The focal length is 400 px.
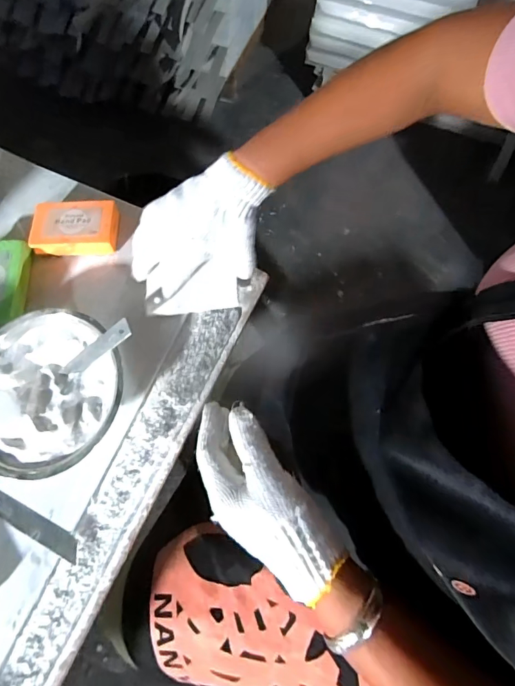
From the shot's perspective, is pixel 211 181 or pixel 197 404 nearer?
pixel 211 181

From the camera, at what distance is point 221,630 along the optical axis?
0.464m

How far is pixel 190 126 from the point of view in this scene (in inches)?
53.93

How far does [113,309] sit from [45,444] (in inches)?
5.76

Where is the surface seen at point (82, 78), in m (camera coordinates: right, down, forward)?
(-0.652, -0.986, 1.255)

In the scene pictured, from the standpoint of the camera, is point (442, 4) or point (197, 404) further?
point (442, 4)

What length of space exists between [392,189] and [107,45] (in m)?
1.131

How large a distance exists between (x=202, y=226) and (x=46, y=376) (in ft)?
0.709

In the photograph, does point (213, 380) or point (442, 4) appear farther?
point (442, 4)

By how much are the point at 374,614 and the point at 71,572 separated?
0.250 meters

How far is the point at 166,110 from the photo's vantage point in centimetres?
130.3

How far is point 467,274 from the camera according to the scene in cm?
130.4

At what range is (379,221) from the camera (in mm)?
1407

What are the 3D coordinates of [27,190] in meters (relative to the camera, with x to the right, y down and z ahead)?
(-0.298, -0.199, 0.460)

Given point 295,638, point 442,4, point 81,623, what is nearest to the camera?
point 81,623

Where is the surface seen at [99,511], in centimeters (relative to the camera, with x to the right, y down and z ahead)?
(-14.9, 14.8, 39.9)

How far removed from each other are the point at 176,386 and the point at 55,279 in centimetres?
18.9

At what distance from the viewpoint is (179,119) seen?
1.337 meters

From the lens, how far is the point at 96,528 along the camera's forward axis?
15.64 inches

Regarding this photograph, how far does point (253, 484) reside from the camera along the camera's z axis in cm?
34.6

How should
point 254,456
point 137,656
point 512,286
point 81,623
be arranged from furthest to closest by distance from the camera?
1. point 137,656
2. point 81,623
3. point 254,456
4. point 512,286

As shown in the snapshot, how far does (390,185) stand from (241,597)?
1.337m

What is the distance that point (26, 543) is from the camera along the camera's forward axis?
1.245 ft
